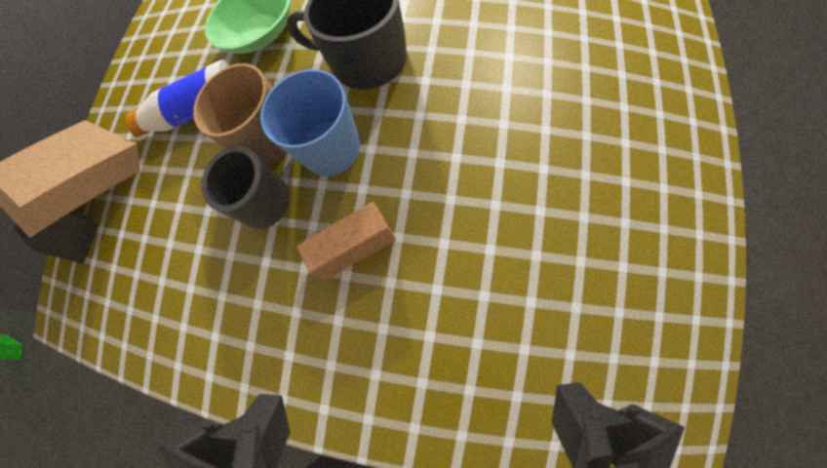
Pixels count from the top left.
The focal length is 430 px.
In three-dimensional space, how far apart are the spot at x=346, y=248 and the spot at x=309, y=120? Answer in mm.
129

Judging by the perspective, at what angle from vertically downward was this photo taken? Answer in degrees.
15

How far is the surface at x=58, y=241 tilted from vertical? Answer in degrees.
0

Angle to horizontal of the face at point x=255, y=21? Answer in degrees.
1

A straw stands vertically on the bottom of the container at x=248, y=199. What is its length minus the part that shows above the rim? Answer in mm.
54

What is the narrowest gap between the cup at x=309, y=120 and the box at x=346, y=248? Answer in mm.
49

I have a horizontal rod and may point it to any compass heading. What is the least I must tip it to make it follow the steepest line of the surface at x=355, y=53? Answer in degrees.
90

